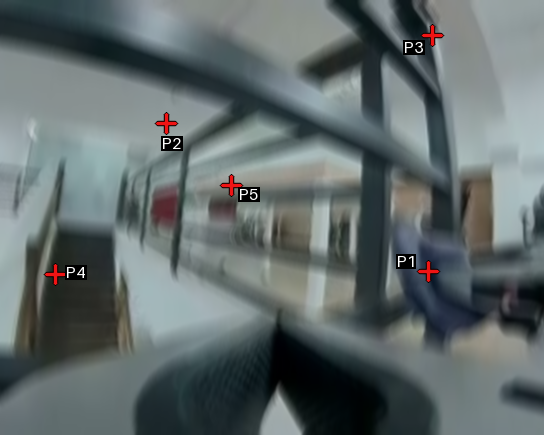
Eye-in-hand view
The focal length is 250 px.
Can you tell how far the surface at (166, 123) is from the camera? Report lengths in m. About 5.85 m
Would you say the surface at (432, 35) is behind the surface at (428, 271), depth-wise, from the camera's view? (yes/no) Yes
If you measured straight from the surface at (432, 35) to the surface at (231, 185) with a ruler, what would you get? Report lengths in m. About 1.29 m
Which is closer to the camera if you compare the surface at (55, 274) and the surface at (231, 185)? The surface at (231, 185)
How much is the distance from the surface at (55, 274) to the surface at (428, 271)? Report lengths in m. About 5.30 m
